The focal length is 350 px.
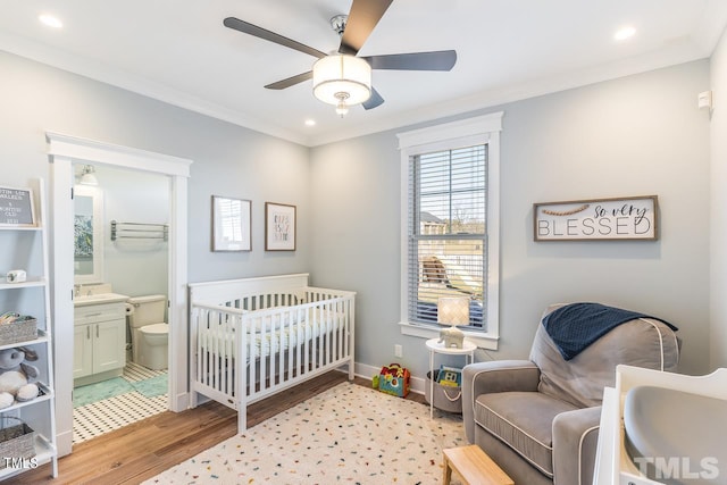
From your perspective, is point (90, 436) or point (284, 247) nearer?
point (90, 436)

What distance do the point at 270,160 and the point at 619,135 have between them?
9.80ft

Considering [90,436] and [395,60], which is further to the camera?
[90,436]

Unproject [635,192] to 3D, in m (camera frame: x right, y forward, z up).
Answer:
(1.81, 2.32, 0.33)

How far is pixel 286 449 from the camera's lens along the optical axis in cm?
233

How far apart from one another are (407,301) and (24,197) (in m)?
2.88

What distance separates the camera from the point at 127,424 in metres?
2.65

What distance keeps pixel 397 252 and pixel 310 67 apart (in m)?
1.78

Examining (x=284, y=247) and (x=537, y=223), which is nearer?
(x=537, y=223)

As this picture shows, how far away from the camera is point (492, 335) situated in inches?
112

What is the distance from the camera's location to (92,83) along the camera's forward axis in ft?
7.91

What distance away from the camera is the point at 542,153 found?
8.75 ft

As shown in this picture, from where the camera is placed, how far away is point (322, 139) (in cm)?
393

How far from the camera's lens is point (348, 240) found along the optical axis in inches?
148

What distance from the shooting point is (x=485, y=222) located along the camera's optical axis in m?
2.95

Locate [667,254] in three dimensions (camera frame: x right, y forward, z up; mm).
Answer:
(1933, 2221, -79)

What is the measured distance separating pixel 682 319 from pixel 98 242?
5319 millimetres

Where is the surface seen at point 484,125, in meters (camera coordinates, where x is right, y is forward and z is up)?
(1.01, 2.90, 0.97)

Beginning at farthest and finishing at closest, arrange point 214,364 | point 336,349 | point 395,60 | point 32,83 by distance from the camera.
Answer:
point 336,349
point 214,364
point 32,83
point 395,60

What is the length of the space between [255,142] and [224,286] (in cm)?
144

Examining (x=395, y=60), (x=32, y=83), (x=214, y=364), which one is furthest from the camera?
(x=214, y=364)

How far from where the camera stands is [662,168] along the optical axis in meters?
2.24

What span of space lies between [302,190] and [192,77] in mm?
1648
